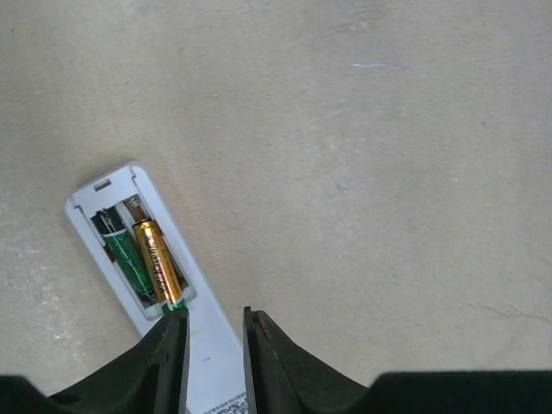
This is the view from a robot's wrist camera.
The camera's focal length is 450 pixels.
**I'd like the distance from the camera to the point at x=464, y=227. Reply in plain English.**
The camera is 241 mm from the point at x=464, y=227.

**What's the depth of the point at x=361, y=377 in this frame? Reply in plain English.**
The depth is 243 mm.

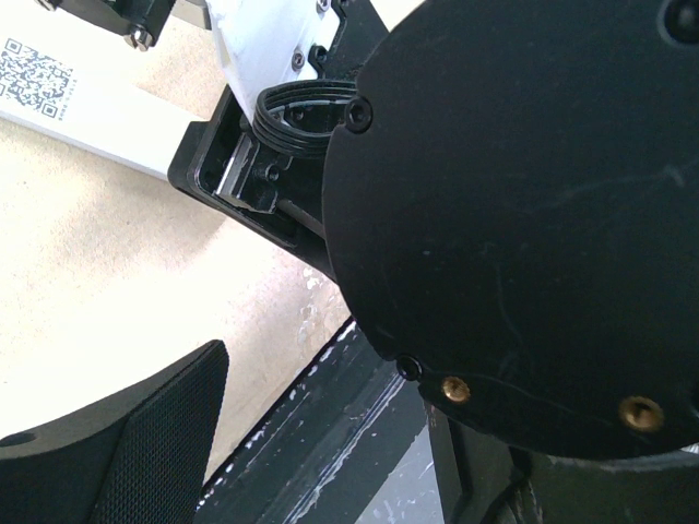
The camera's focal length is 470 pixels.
**I'd like the distance from the camera to the point at x=87, y=345. Reply in plain English.**
The camera is 241 mm from the point at x=87, y=345.

**What's the depth of the point at x=298, y=229 in this frame? Reply in plain English.**
The depth is 166 mm.

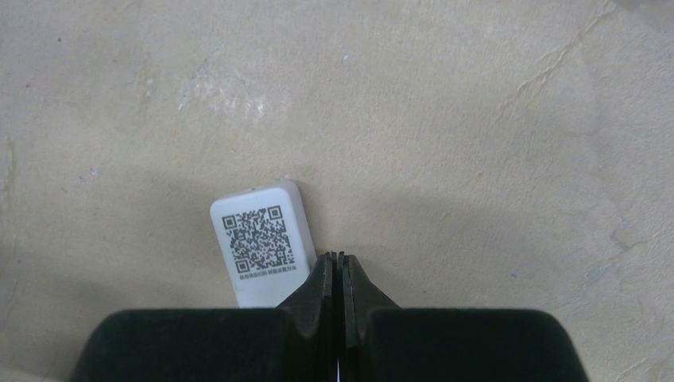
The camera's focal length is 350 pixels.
**I'd like the distance from the camera to the point at x=637, y=362. Reply in plain English.**
The camera is 166 mm from the point at x=637, y=362.

**What's the depth of the point at x=83, y=320 in this frame? Reply in plain English.**
The depth is 179 mm.

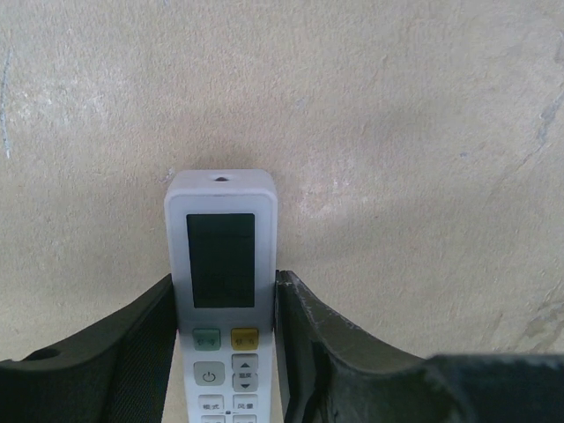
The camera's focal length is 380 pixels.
**I'd like the distance from the camera to the point at x=404, y=304. Reply in plain English.**
The camera is 182 mm from the point at x=404, y=304.

**What's the depth of the point at x=199, y=53 in this frame? Reply in plain English.**
The depth is 125 mm.

